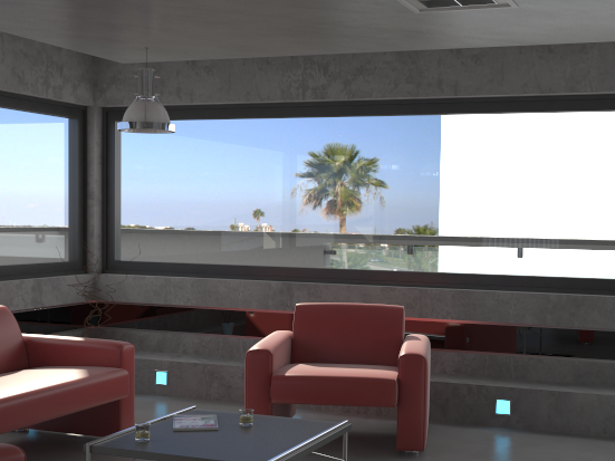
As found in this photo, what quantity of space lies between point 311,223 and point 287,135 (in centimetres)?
78

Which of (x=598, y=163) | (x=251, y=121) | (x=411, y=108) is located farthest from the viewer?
(x=251, y=121)

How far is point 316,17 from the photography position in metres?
5.63

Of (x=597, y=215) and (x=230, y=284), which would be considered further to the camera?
(x=230, y=284)

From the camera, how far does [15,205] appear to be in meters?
8.21

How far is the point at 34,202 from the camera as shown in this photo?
842 centimetres

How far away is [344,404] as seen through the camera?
20.3ft

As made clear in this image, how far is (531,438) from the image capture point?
679 cm

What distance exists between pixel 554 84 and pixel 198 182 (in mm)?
3196

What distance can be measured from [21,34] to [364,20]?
224 cm

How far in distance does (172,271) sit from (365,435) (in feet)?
9.05

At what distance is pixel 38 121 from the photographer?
27.8 feet

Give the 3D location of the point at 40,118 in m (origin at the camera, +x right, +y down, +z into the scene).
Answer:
(-2.24, -0.94, 8.49)

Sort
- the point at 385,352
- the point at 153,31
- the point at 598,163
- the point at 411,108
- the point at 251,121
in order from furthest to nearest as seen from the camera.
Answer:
the point at 251,121, the point at 411,108, the point at 598,163, the point at 385,352, the point at 153,31

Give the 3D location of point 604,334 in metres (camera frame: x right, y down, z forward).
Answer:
(2.20, 0.77, 7.22)

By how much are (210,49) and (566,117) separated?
2.74 meters

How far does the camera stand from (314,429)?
5.09 meters

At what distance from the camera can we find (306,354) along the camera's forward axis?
704 cm

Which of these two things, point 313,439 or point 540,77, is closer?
point 313,439

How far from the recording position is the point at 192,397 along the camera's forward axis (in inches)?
321

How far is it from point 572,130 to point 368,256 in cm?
191

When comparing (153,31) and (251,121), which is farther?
(251,121)

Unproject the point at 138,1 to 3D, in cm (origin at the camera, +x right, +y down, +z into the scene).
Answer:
(-89, -121, 533)
